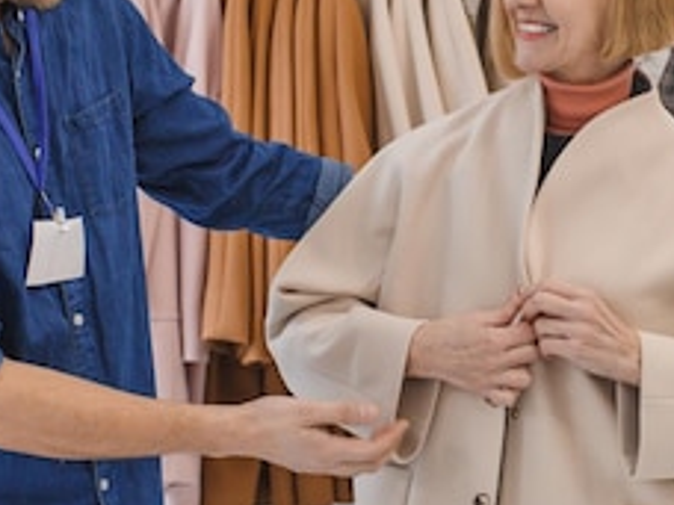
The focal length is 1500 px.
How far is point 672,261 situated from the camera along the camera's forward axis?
1.71 metres

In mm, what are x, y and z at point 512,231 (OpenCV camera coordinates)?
(209, -24, 1768)

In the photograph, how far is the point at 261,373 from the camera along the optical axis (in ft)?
9.59

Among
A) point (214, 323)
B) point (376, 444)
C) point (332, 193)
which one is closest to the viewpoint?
point (376, 444)

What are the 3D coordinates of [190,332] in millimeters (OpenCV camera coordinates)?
(-269, 149, 2844)

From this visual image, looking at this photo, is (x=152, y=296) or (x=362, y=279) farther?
(x=152, y=296)

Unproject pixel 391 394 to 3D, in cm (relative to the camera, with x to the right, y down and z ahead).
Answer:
(6, 16, 174)

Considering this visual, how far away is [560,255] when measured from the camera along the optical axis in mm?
1744

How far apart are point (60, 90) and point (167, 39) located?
1.19 m

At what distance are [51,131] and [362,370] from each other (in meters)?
0.44

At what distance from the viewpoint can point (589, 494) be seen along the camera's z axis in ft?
5.67

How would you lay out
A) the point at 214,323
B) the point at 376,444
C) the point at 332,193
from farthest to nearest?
the point at 214,323
the point at 332,193
the point at 376,444

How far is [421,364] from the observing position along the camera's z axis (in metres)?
1.72

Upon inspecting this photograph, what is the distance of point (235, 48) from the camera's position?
2820mm

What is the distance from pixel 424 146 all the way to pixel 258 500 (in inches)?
50.9

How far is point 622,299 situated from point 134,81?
680mm

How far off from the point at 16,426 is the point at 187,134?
1.78 feet

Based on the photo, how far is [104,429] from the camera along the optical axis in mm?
1585

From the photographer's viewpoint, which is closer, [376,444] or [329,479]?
[376,444]

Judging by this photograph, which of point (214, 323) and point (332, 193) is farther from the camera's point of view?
point (214, 323)

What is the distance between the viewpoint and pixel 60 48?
1.76m

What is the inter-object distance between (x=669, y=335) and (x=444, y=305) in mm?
271

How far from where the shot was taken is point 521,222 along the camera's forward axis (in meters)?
1.75
